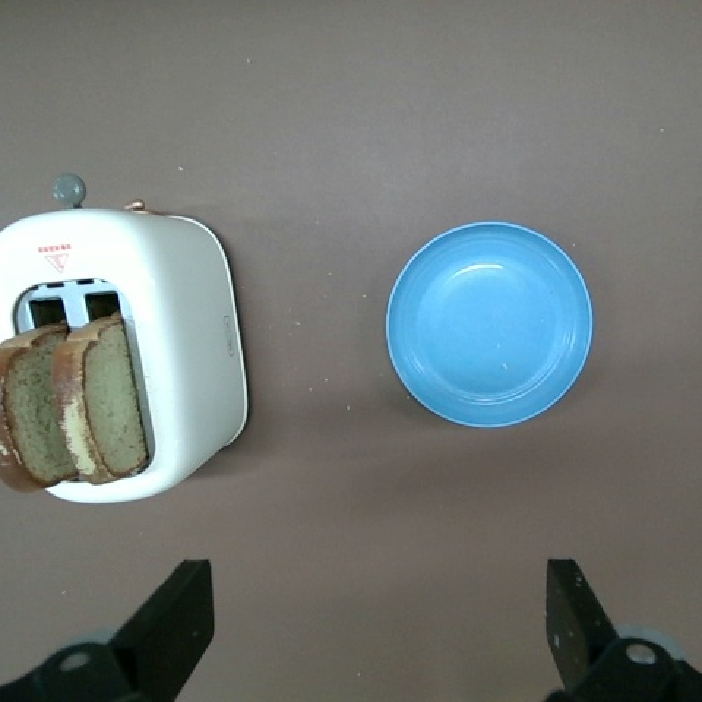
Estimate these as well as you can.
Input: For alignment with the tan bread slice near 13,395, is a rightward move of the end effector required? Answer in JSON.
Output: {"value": false}
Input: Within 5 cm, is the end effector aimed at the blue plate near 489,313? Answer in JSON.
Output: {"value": false}
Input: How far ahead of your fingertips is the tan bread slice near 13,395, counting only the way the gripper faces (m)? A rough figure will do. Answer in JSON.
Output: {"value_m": 0.19}
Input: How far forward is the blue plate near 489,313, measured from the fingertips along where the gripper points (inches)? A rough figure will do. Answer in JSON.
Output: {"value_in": 16}
